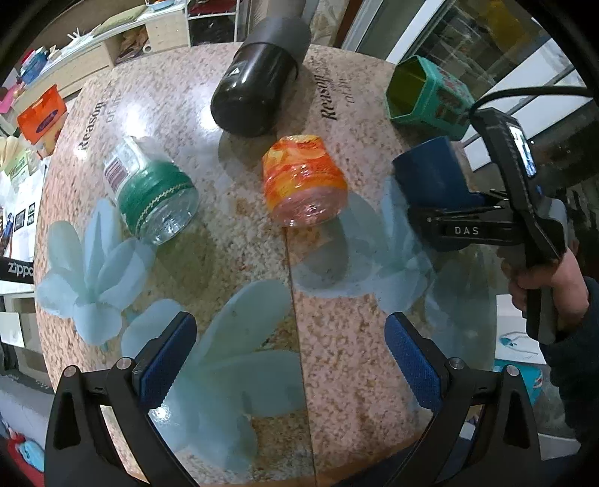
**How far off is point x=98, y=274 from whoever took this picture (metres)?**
About 0.162 metres from the camera.

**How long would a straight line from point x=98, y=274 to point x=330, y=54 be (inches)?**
I'd say 16.7 inches.

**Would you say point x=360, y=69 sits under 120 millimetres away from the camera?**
nope

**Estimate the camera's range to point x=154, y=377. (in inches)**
About 2.5 inches from the camera.

